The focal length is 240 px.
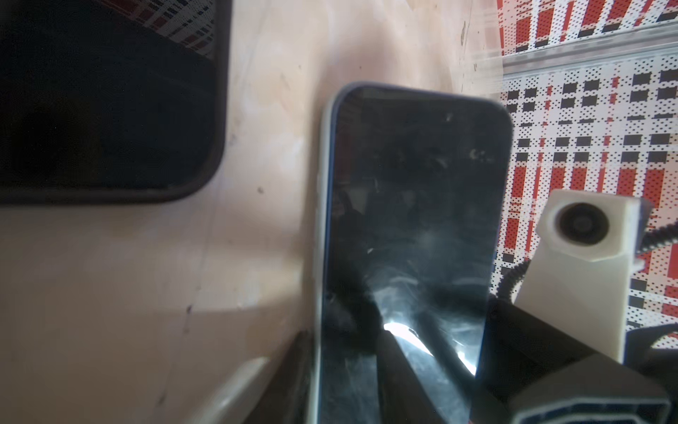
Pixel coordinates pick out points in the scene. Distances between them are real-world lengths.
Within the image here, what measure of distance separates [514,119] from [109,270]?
0.724m

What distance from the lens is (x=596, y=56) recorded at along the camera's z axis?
1.575ft

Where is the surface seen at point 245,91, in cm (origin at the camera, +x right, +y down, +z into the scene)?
(-2.7, -3.1, 6.6)

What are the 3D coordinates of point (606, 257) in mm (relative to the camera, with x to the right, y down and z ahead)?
(130, 22, 117)

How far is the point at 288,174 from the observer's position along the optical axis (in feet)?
0.269

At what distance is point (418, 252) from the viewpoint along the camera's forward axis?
9.2 cm

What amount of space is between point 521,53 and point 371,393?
70.3 cm

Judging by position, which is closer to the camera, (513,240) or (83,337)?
(83,337)

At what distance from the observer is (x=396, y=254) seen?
9.0cm

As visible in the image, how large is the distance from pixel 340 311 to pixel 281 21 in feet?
0.300

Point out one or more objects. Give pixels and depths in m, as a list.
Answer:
- dark screen (408, 221): 0.089 m

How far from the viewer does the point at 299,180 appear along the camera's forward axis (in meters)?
0.086

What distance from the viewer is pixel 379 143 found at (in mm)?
84

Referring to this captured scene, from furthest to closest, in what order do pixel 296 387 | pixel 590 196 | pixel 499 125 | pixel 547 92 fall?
pixel 547 92 > pixel 590 196 > pixel 499 125 > pixel 296 387

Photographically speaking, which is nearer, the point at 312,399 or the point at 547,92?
the point at 312,399

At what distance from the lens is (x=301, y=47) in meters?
0.080

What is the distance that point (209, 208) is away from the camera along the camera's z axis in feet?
0.205

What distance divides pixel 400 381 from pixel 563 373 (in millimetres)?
73
